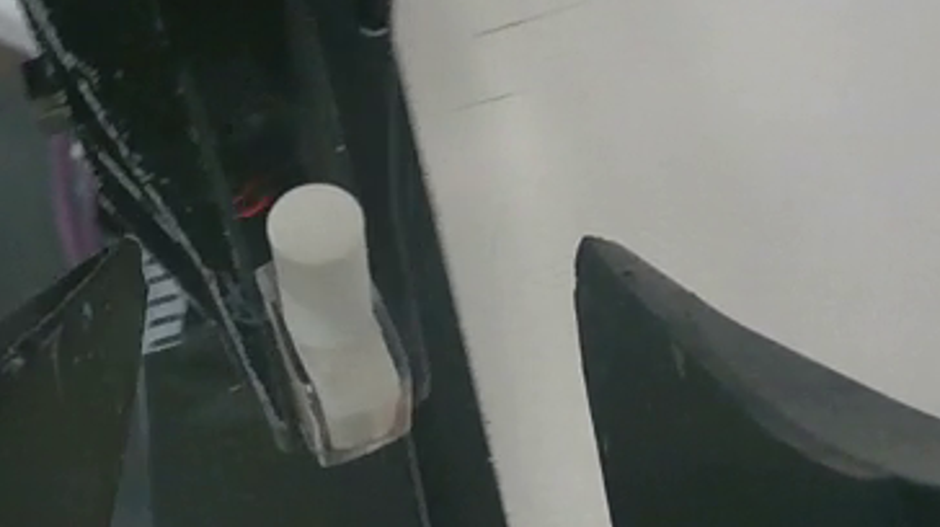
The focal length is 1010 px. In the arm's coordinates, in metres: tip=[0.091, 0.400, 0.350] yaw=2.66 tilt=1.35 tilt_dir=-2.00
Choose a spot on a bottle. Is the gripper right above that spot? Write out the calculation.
Bottle: pixel (337, 337)
Going straight down, the gripper lands at: (549, 514)
Gap right in the image ≈ -0.011 m
Gap up in the image ≈ -0.002 m
Image right, in the arm's axes = (cos(yaw), sin(yaw)) = (cos(2.66), sin(2.66)) = (-0.886, 0.463)
Image up, in the arm's axes = (-sin(yaw), cos(yaw)) = (-0.463, -0.886)
Move = gap right · image right + gap up · image up = -0.011 · (-0.886, 0.463) + (-0.002) · (-0.463, -0.886) = (0.011, -0.003) m
Target = tip + move = (0.091, 0.400) + (0.011, -0.003) = (0.102, 0.397) m
Distance to move = √(0.011² + (-0.003)²) = 0.011 m
Lined up (within 0.02 m)? 0.011 < 0.02, so yes
